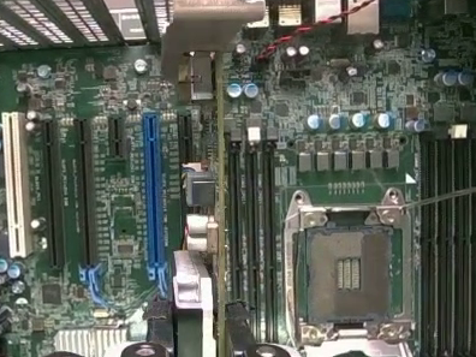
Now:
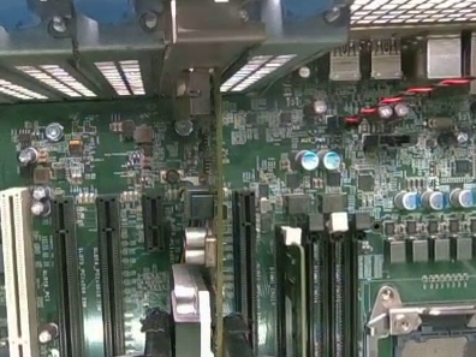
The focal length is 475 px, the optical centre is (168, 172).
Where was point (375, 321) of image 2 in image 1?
[290, 218]
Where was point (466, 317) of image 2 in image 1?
[363, 216]
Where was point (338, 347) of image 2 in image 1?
[261, 239]
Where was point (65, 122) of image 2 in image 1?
[52, 64]
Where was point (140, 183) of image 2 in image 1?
[107, 110]
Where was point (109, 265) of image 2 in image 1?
[83, 169]
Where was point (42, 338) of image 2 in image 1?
[33, 224]
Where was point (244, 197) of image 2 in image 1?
[183, 117]
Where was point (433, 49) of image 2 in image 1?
[319, 1]
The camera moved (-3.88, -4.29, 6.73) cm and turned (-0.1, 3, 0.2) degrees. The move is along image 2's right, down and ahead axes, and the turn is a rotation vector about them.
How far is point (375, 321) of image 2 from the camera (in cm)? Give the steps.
In image 1: (290, 218)
Lens distortion: small
With the camera's turn undone = (290, 218) rotated by (0.1, -3, -0.2) degrees = (264, 216)
Parallax in x = 264 - 375 = -111 px
Pixels from centre = 264 - 168 = 96 px
Depth = (focal length · move right - pixels from centre · move ahead) / parallax = (475 · (-3.88) - 96 · 6.73) / (-111) = (-1843 - 646.08) / (-111) = -2489.08 / (-111) = 22.4 cm
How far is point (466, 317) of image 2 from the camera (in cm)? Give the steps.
In image 1: (363, 216)
Lens distortion: too large to triangulate
Estimated depth ≈ 22.2 cm
